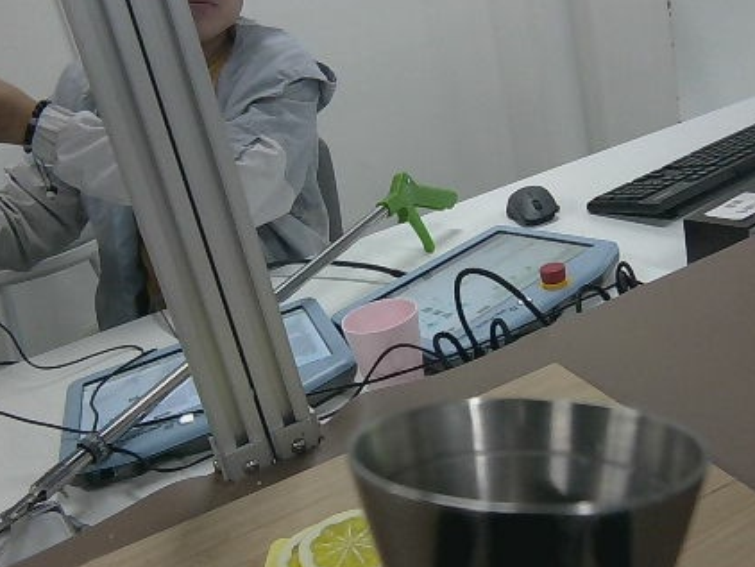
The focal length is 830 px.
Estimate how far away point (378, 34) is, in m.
2.504
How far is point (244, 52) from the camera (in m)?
1.246
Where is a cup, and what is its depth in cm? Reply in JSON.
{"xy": [528, 521], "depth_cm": 11.9}
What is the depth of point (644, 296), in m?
0.676
